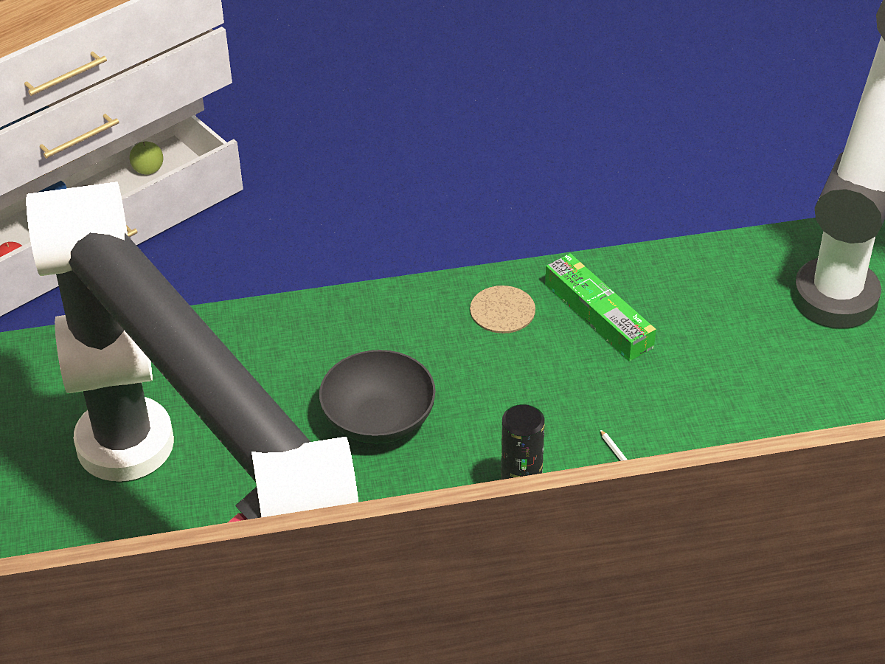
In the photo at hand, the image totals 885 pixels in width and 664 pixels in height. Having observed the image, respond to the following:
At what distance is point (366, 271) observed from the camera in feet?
11.369

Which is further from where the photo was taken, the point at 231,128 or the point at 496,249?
the point at 231,128

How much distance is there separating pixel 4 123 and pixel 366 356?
3.739 ft

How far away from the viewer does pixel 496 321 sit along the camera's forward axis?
240.3 cm

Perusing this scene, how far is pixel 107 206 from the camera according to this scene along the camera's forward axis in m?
1.962

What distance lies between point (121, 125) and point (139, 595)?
184.1cm

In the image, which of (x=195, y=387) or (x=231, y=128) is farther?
(x=231, y=128)

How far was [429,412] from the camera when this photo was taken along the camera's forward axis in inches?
87.86

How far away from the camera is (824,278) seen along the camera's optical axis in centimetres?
237.1

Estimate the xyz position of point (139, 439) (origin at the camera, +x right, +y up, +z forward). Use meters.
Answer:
(-0.395, -0.140, 2.206)

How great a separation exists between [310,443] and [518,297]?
0.653 meters

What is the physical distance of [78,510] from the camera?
2178mm

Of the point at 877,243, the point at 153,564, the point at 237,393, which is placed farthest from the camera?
the point at 877,243

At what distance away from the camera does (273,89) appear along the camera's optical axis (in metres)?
3.896

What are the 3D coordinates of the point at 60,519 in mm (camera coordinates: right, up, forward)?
(-489, -240, 2167)

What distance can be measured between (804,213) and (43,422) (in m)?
1.869

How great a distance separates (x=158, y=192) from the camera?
3471mm

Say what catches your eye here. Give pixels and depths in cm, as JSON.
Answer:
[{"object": "box", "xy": [600, 307], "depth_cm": 237.1}, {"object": "bowl", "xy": [377, 395], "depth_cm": 230.5}]
